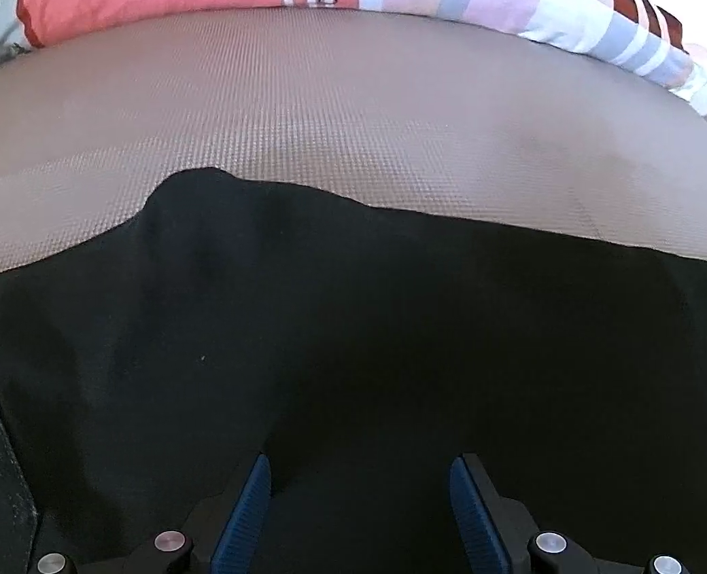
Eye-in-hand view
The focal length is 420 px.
Query: Find the distance between the black pants at (357, 326) and the camera. Answer in m. Just the number.
Result: 0.147
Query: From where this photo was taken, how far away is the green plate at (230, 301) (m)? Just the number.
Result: No green plate in this image.
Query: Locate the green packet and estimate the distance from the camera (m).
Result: No green packet in this image.
